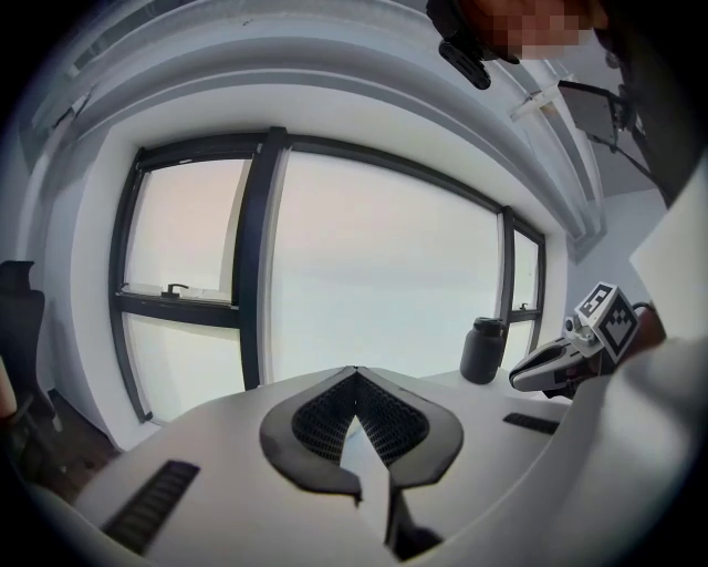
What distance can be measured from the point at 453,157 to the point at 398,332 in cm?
99.8

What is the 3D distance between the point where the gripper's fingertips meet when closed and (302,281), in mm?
671

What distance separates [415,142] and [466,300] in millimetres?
974

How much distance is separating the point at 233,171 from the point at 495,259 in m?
1.73

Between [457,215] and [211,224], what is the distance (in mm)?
1356

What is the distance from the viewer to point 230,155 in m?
0.55

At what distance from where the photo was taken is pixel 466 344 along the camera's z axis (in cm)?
51.2

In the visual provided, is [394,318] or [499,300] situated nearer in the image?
[394,318]

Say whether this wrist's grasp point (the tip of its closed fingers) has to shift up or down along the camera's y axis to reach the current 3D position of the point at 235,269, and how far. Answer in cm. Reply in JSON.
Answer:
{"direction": "up", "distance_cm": 11.8}

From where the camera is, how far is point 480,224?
1.00 m

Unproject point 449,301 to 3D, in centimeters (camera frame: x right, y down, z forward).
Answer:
(58.4, 9.9, 94.6)

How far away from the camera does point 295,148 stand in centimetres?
67.4

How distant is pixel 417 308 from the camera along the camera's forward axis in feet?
2.91

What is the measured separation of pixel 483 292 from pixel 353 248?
3.276ft

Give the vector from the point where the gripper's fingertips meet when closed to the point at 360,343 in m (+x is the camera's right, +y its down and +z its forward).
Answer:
(0.020, 0.239, 0.704)

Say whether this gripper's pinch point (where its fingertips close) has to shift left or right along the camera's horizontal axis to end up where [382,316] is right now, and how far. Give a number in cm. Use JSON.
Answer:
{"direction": "right", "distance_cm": 13.3}

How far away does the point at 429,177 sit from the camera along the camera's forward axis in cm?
83.7

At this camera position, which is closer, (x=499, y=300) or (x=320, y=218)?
(x=320, y=218)

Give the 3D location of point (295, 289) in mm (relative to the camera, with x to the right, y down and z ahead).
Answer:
(-262, 17, 727)

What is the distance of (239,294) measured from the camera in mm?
586

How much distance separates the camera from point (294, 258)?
718 mm

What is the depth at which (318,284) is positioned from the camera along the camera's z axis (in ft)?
2.46

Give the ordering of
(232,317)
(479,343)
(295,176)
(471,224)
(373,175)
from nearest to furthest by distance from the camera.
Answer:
(479,343) < (232,317) < (295,176) < (373,175) < (471,224)

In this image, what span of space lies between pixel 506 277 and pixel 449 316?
2.191 ft

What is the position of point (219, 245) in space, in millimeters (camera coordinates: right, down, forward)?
(-589, -177, 607)

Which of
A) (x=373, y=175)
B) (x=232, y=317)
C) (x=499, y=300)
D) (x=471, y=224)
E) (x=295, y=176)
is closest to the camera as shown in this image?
(x=232, y=317)

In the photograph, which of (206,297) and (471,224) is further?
(471,224)
